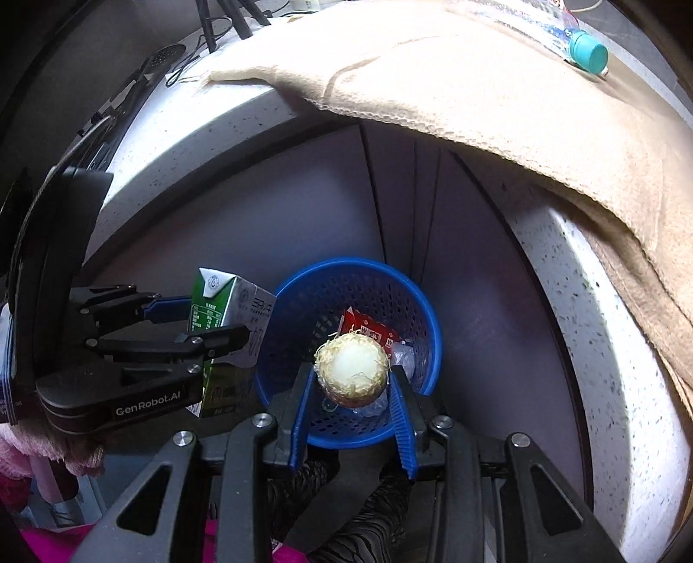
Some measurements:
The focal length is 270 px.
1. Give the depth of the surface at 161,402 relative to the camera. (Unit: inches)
3.2 in
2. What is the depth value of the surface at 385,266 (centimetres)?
34.3 cm
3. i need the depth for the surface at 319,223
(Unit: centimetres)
30.5 cm
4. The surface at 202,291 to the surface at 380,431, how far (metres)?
0.243 m
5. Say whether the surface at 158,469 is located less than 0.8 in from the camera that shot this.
no
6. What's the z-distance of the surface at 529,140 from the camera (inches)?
2.5 in
